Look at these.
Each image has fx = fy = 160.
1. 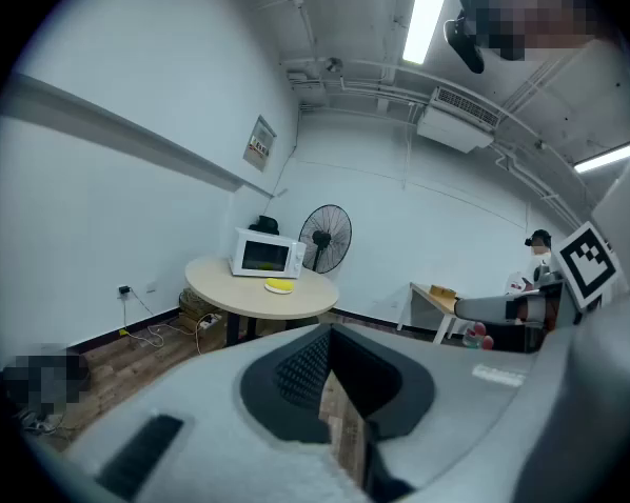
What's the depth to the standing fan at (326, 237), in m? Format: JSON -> {"estimate_m": 1.78}
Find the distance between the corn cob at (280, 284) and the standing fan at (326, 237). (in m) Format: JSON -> {"estimate_m": 1.02}
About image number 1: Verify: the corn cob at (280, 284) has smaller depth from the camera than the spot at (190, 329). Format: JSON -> {"estimate": true}
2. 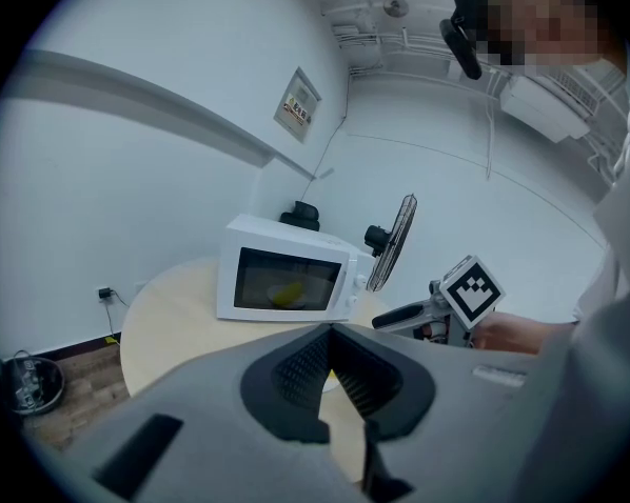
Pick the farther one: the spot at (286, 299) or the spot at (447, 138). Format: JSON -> {"estimate": "spot at (447, 138)"}
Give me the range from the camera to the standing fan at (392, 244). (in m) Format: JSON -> {"estimate_m": 1.11}
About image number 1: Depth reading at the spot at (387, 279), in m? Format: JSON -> {"estimate_m": 2.11}
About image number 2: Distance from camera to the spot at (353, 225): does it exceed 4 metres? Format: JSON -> {"estimate": false}
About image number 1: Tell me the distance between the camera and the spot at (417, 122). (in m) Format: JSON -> {"estimate_m": 1.67}
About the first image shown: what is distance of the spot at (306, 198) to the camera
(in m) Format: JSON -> {"estimate_m": 2.26}
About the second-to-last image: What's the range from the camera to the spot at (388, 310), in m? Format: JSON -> {"estimate_m": 2.14}
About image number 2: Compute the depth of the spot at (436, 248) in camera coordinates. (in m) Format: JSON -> {"estimate_m": 1.32}
